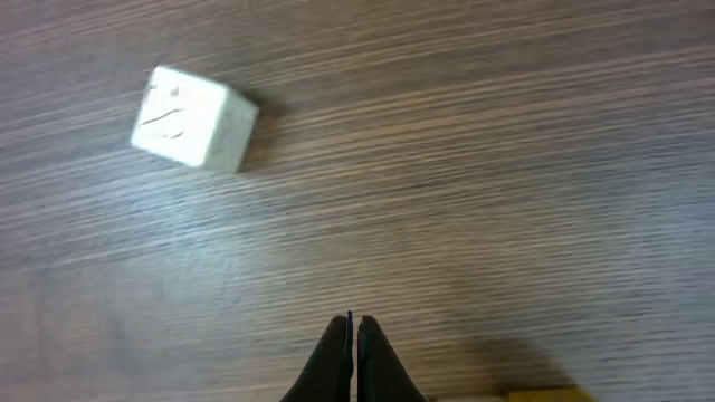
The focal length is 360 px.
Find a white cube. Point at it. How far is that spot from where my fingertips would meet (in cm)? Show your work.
Where the fingertips would meet: at (353, 333), depth ≈ 9.5 cm
White cube: at (197, 117), depth ≈ 12.7 cm
Forward = object depth - fingertip depth = 12.7 - 9.5 = 3.2 cm
Right of the fingertips ≈ -5.5 cm
Down from the fingertips ≈ -6.4 cm
Straight-line distance = √(forward² + right² + down²) = √(3.2² + (-5.5)² + (-6.4)²) = 9.0 cm
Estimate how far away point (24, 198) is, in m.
0.167
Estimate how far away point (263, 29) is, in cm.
15.6
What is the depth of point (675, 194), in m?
0.138
